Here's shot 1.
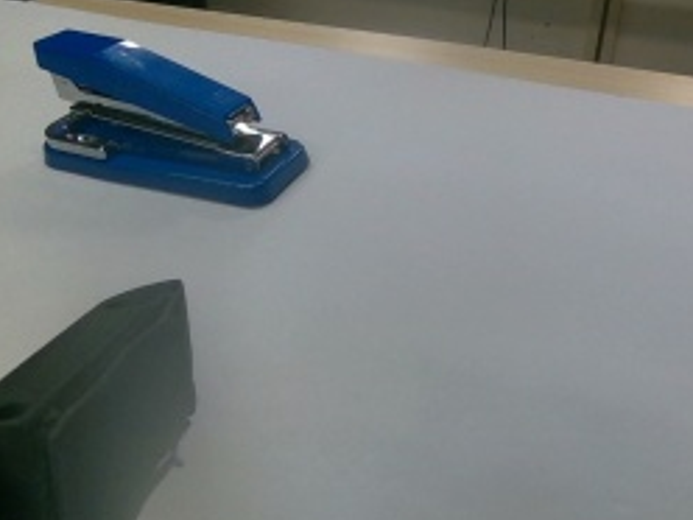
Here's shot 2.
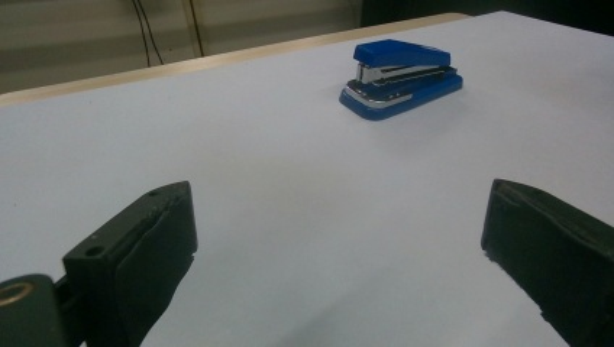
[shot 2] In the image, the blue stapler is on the right.
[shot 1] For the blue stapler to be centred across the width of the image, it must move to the right.
